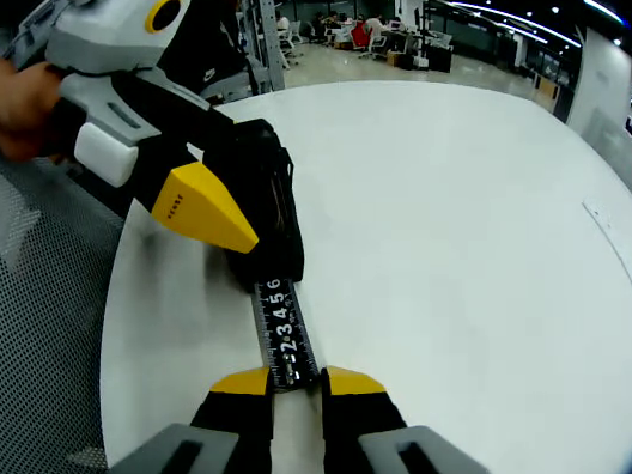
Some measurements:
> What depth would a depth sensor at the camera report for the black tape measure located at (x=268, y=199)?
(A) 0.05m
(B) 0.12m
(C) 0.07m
(B) 0.12m
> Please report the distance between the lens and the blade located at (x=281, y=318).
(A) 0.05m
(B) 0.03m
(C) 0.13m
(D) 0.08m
(C) 0.13m
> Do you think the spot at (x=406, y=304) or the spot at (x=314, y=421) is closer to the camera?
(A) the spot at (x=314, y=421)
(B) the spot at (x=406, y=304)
(A) the spot at (x=314, y=421)
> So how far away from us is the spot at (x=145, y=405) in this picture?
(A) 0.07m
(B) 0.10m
(B) 0.10m
